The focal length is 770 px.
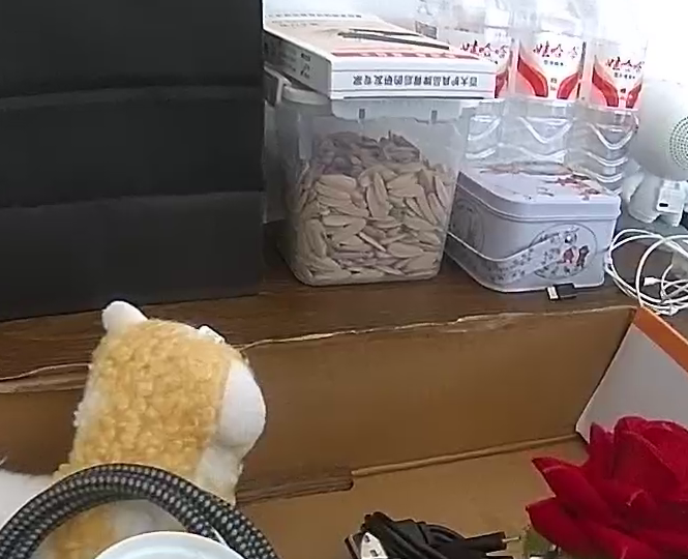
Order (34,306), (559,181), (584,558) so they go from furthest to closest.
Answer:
(559,181) > (34,306) > (584,558)

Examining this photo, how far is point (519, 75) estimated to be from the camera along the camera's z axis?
1.743 feet

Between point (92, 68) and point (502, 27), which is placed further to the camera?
point (502, 27)

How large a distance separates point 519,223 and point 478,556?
265mm

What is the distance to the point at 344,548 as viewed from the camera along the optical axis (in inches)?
10.91

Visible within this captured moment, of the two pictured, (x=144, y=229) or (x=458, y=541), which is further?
(x=144, y=229)

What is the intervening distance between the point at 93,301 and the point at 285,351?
0.641 ft

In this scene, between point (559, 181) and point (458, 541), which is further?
point (559, 181)

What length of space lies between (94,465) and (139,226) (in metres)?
0.228

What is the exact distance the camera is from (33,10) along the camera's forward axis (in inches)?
14.10

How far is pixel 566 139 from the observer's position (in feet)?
1.857

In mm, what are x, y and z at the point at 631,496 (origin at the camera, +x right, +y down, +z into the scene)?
(69, 46, 167)

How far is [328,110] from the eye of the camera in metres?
0.414

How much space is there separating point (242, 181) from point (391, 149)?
0.293 ft

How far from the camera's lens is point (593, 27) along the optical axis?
546 mm

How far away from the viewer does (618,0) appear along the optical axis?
0.547 meters

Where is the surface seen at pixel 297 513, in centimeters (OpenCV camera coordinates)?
(-1.7, 9.0, 29.0)

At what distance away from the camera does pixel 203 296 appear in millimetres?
446

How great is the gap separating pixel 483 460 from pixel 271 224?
0.236 m

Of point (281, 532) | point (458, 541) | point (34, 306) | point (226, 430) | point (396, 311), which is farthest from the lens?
point (396, 311)

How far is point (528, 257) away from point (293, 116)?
0.170m

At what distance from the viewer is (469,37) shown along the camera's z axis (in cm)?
51.0

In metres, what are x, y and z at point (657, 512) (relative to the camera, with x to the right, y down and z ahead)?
(0.075, 0.049, 0.164)
